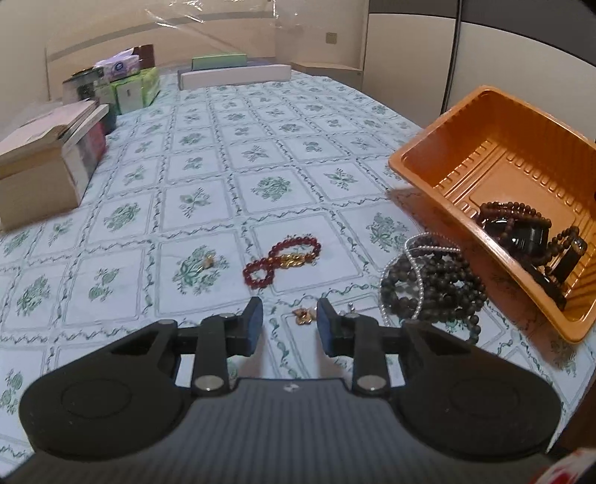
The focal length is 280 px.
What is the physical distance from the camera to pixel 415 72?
1361 millimetres

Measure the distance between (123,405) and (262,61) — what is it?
194.2 centimetres

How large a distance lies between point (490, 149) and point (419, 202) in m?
0.147

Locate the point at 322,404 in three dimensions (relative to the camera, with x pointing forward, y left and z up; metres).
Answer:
(0.053, -0.007, -0.037)

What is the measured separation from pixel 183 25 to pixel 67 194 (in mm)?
1647

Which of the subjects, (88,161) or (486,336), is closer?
(486,336)

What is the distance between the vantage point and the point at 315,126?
18.75 inches

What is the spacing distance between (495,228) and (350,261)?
0.165m

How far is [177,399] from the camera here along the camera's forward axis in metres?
0.051

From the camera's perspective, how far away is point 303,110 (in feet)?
1.809

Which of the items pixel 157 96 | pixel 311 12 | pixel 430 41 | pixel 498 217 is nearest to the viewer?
pixel 498 217

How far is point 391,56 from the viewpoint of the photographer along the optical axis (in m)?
1.493

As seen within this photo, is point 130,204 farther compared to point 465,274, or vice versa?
point 130,204

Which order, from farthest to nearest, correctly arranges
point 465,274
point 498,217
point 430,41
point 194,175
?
point 430,41 > point 194,175 > point 498,217 > point 465,274

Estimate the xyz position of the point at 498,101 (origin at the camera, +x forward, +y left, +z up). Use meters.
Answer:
(0.259, -0.277, 0.180)

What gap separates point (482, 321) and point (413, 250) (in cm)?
8.8

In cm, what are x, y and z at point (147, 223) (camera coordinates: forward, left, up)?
(25.8, 14.7, 1.3)

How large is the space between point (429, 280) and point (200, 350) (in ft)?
0.599

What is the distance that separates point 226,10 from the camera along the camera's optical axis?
1292 millimetres

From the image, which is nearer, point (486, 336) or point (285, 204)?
point (486, 336)

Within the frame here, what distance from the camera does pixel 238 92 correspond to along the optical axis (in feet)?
2.265

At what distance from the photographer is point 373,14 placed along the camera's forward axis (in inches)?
58.40

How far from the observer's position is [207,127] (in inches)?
18.37
